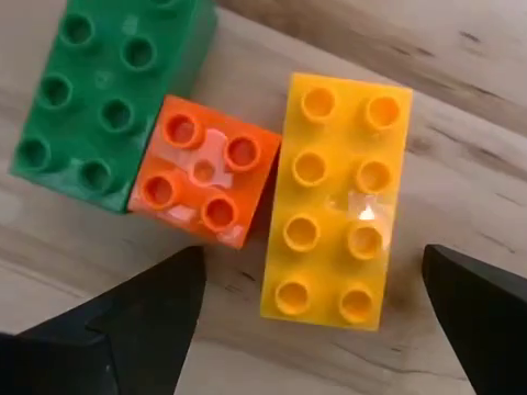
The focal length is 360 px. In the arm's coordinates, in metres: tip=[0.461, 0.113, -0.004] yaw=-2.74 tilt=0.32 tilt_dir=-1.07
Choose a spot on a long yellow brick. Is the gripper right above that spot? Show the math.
Long yellow brick: pixel (338, 198)
Where the gripper would land: (318, 258)
Offset right in the picture ≈ 0.004 m
Offset up in the picture ≈ 0.019 m
Picture right, in the arm's axes = (cos(yaw), sin(yaw)) = (cos(-2.74), sin(-2.74)) = (-0.920, -0.391)
Picture up, in the arm's axes = (-sin(yaw), cos(yaw)) = (0.391, -0.920)
Move = offset right · picture right + offset up · picture up = 0.004 · (-0.920, -0.391) + 0.019 · (0.391, -0.920) = (0.004, -0.019) m
Goal = tip + move = (0.461, 0.113) + (0.004, -0.019) = (0.465, 0.094) m
Length of the move = √(0.004² + (-0.019)²) = 0.019 m
Lined up (within 0.02 m)? 0.019 < 0.02, so yes
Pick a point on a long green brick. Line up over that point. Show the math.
Long green brick: pixel (108, 92)
Where the gripper would land: (318, 258)
Offset right in the picture ≈ -0.053 m
Offset up in the picture ≈ 0.046 m
Picture right, in the arm's axes = (cos(yaw), sin(yaw)) = (cos(-2.74), sin(-2.74)) = (-0.920, -0.391)
Picture up, in the arm's axes = (-sin(yaw), cos(yaw)) = (0.391, -0.920)
Move = offset right · picture right + offset up · picture up = -0.053 · (-0.920, -0.391) + 0.046 · (0.391, -0.920) = (0.067, -0.022) m
Goal = tip + move = (0.461, 0.113) + (0.067, -0.022) = (0.528, 0.091) m
Length of the move = √(0.067² + (-0.022)²) = 0.071 m
Lined up before moving (within 0.02 m)? 0.071 ≥ 0.02, so no
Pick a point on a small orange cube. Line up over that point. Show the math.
Small orange cube: pixel (203, 181)
Where the gripper would land: (318, 258)
Offset right in the picture ≈ -0.029 m
Offset up in the picture ≈ 0.023 m
Picture right, in the arm's axes = (cos(yaw), sin(yaw)) = (cos(-2.74), sin(-2.74)) = (-0.920, -0.391)
Picture up, in the arm's axes = (-sin(yaw), cos(yaw)) = (0.391, -0.920)
Move = offset right · picture right + offset up · picture up = -0.029 · (-0.920, -0.391) + 0.023 · (0.391, -0.920) = (0.036, -0.010) m
Goal = tip + move = (0.461, 0.113) + (0.036, -0.010) = (0.497, 0.103) m
Length of the move = √(0.036² + (-0.010)²) = 0.037 m
Lined up before moving (within 0.02 m)? 0.037 ≥ 0.02, so no
